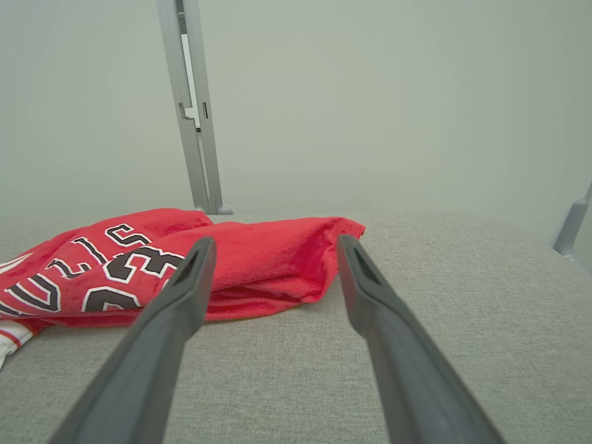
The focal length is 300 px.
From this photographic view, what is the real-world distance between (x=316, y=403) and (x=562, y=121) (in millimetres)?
870

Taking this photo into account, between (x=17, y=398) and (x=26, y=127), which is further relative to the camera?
(x=26, y=127)

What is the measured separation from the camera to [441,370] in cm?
6.5

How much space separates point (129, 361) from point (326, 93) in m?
0.70

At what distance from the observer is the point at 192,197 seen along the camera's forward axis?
0.77 metres

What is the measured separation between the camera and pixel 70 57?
1.990 feet

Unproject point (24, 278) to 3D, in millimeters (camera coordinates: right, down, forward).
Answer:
(-235, 49, 237)

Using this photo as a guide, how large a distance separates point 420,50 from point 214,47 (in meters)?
0.43

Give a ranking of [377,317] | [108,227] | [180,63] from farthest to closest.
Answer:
[180,63] → [108,227] → [377,317]

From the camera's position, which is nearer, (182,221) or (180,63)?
(182,221)

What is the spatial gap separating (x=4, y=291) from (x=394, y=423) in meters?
0.30

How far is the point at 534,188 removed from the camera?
808 mm

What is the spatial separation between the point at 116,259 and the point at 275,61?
0.55 meters

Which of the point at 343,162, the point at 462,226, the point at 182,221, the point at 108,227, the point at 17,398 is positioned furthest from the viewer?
the point at 343,162

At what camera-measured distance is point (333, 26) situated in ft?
2.02

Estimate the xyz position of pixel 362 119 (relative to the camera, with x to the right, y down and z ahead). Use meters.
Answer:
(0.150, -0.232, 0.705)

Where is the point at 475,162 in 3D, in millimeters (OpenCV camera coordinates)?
(429, -143, 768)

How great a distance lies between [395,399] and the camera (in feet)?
0.21

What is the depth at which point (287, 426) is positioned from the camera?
0.19m

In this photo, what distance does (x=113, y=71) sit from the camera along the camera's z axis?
62.7 centimetres

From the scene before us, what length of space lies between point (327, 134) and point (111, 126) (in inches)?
20.15

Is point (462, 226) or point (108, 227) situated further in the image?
point (462, 226)

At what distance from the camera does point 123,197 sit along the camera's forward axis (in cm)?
76.2
